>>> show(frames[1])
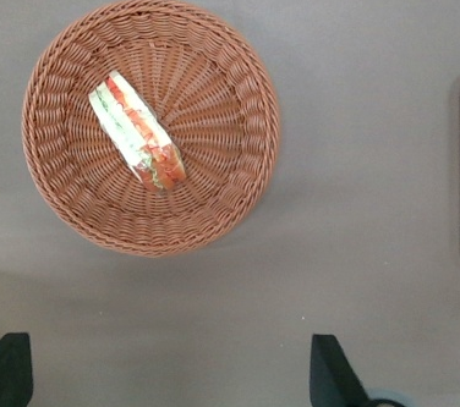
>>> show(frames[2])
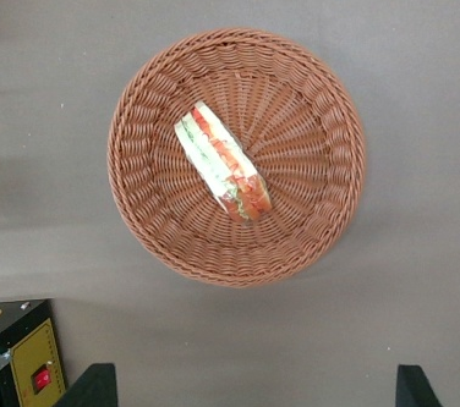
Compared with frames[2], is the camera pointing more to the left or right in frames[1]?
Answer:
Right.
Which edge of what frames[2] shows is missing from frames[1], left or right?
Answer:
Left.
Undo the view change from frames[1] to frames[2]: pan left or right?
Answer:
Right.
